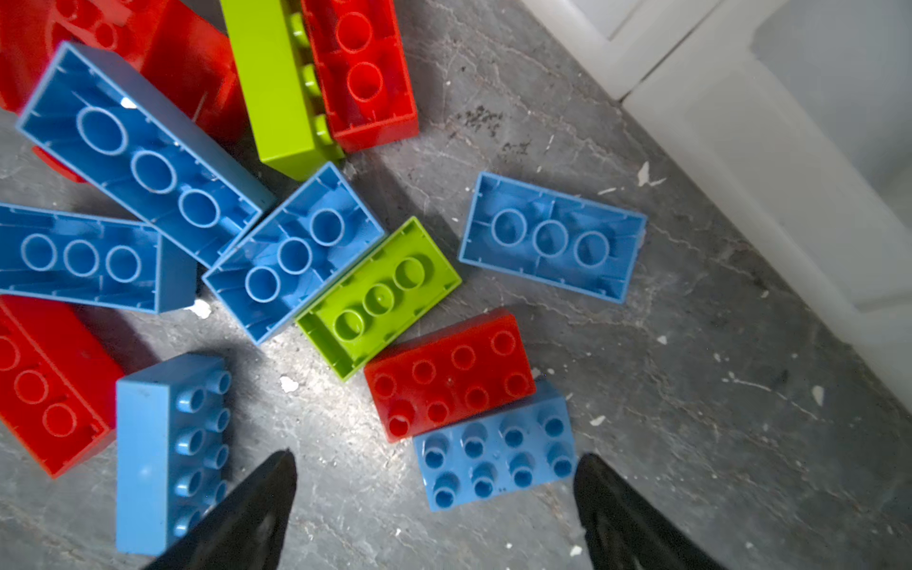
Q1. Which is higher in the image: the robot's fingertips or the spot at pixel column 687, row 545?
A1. the robot's fingertips

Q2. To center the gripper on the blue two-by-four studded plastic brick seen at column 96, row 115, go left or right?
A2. left

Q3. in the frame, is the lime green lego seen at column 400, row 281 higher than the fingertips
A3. yes

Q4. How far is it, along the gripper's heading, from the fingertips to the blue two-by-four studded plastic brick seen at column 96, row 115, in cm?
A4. 5.3 cm

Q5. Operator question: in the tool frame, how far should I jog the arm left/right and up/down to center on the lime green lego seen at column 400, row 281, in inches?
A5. left by 0.5 in / up by 1.1 in

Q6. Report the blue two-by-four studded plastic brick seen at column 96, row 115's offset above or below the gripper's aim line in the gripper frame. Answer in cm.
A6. up by 8.7 cm

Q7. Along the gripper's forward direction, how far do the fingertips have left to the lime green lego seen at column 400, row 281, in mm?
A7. 58 mm

